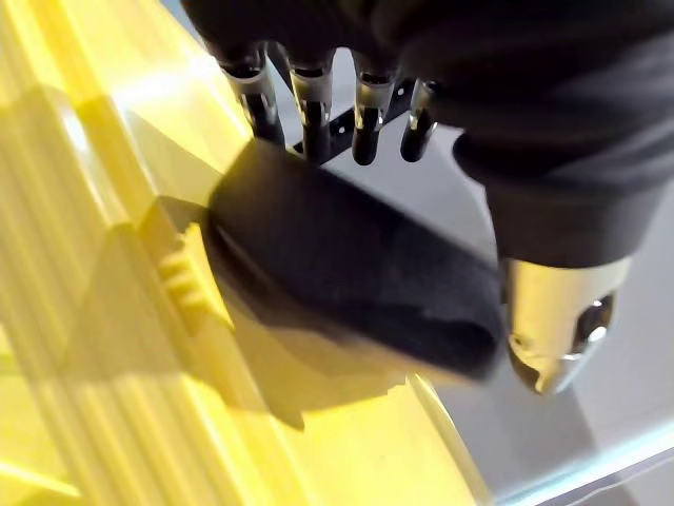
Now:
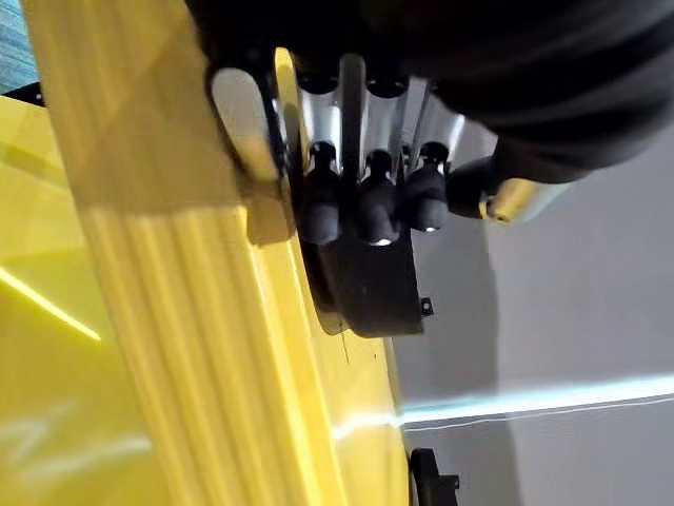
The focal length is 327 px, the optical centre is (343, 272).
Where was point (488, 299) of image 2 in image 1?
hidden
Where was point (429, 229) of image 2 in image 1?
moved
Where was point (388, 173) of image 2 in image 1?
moved
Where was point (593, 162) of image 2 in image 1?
on the gripper
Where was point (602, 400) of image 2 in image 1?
out of view
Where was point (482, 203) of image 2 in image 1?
on the gripper
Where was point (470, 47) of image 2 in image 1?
on the gripper
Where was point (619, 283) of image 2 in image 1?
out of view
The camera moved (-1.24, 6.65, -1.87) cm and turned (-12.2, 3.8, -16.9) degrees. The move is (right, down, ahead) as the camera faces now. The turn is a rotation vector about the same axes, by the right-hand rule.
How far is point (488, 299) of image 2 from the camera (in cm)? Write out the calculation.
In image 1: hidden, so can't triangulate
Depth by eye ≈ 78.9 cm
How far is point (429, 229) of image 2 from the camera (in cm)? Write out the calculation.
In image 1: it moved, so can't triangulate
Depth by eye ≈ 9.4 cm
